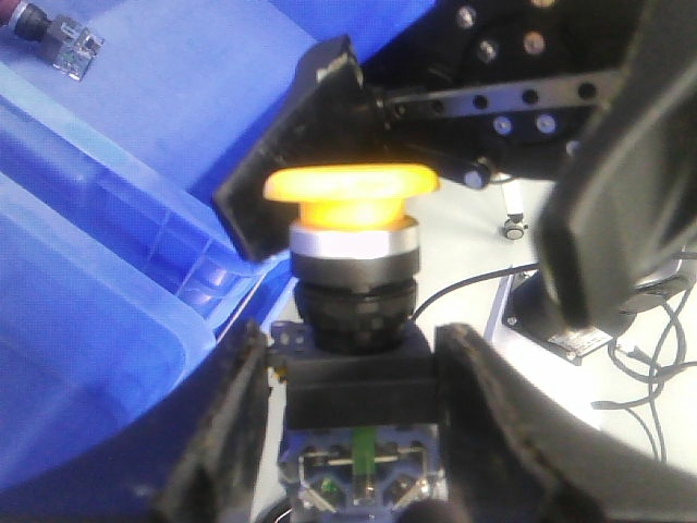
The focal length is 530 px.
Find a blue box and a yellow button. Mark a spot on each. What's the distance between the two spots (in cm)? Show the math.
Blue box: at (124, 275), depth ≈ 25.6 cm
Yellow button: at (359, 196), depth ≈ 9.4 cm
Offset across the image ≈ 11.2 cm
Depth offset = 25.6 - 9.4 = 16.2 cm
Total distance = sqrt(offset across the image^2 + depth offset^2) = sqrt(11.2^2 + 16.2^2) = 19.7 cm
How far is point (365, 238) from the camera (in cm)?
9.5
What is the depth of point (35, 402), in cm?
35.2
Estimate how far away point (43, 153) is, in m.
0.297
